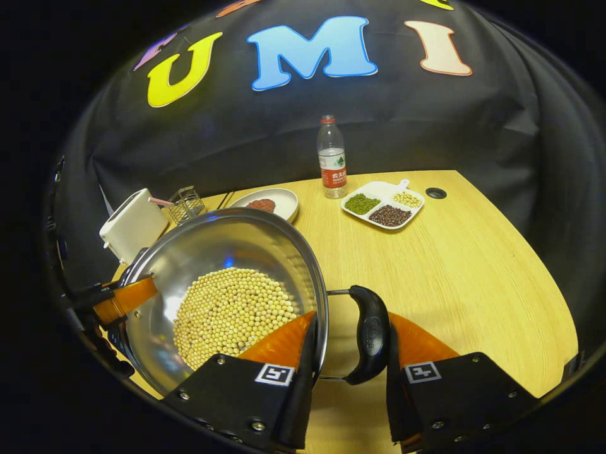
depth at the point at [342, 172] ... 18.0 inches
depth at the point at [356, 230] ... 15.3 inches
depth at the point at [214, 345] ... 6.7 inches
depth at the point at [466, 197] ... 15.0 inches
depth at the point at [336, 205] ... 18.7 inches
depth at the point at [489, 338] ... 5.5 inches
